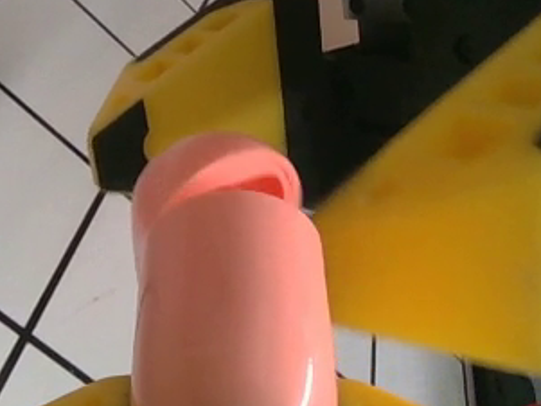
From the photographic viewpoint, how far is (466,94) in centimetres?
11.4

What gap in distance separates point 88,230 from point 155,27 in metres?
0.180

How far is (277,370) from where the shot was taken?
0.065m

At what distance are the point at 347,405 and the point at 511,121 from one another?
1.87 inches

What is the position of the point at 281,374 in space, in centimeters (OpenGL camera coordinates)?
(0.1, -1.5, -6.5)

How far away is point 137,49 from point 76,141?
0.103m

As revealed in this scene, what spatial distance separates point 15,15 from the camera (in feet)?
1.147

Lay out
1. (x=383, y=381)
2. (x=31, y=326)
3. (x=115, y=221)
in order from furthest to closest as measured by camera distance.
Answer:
(x=383, y=381)
(x=115, y=221)
(x=31, y=326)

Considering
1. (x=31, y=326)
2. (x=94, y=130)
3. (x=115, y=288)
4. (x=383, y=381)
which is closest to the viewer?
(x=94, y=130)

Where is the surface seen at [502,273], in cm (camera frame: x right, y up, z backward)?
(3.1, -0.9, -9.9)

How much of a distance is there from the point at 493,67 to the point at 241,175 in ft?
0.175

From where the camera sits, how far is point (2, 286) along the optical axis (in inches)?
10.57

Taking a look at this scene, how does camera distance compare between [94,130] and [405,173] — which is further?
[94,130]

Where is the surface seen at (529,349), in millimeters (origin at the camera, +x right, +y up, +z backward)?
(36, -20, -103)

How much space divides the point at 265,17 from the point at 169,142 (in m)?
0.040

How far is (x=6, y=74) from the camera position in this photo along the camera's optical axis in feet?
1.063

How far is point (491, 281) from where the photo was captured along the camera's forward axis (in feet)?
0.328

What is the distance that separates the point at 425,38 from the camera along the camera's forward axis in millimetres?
171

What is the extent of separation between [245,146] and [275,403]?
3.5 centimetres

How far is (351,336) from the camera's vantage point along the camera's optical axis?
437 millimetres

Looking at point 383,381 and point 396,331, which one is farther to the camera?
point 383,381

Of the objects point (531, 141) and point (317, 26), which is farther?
point (317, 26)

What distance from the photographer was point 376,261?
103 millimetres
